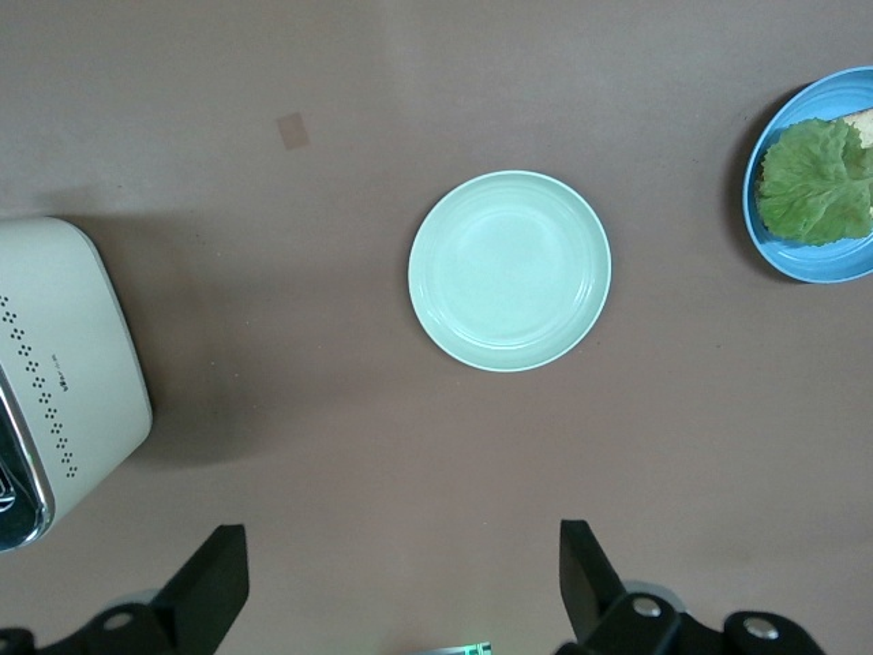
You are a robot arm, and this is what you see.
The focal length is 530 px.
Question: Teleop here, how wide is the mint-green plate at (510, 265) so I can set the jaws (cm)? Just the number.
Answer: 19.9

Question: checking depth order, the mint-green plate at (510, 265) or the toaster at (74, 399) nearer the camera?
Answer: toaster

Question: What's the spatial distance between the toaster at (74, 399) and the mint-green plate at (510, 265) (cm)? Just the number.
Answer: 40.6

